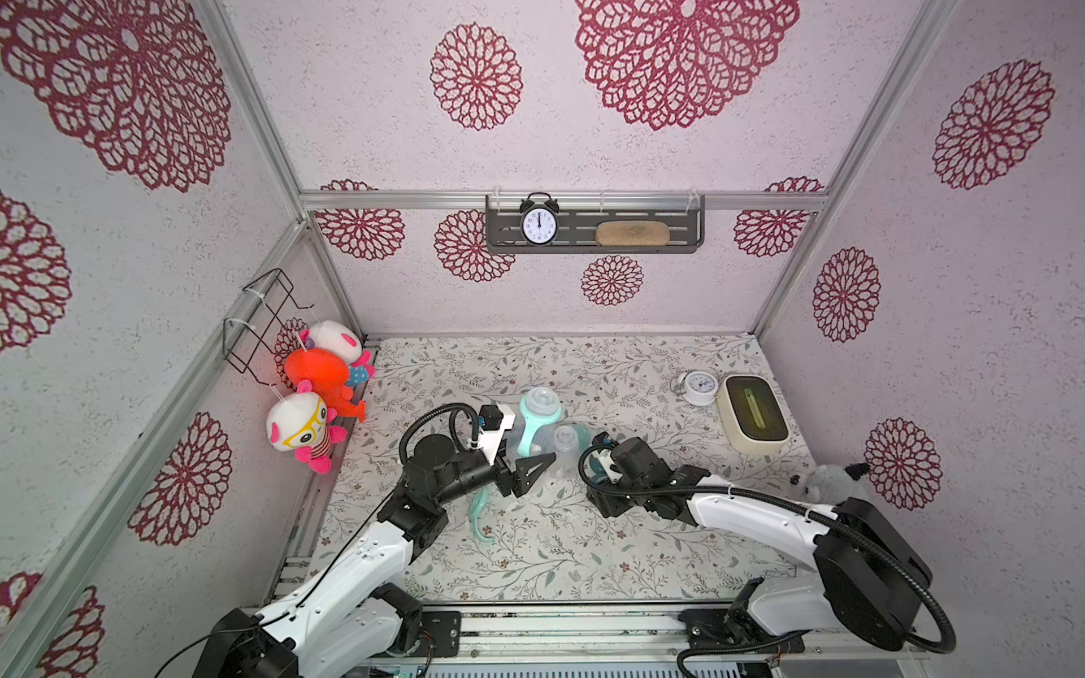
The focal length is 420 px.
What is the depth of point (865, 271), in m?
0.88
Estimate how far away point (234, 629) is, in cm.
41.6
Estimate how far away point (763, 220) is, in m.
1.01
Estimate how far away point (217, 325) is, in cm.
73.1
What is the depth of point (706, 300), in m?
1.20
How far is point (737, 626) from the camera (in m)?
0.67
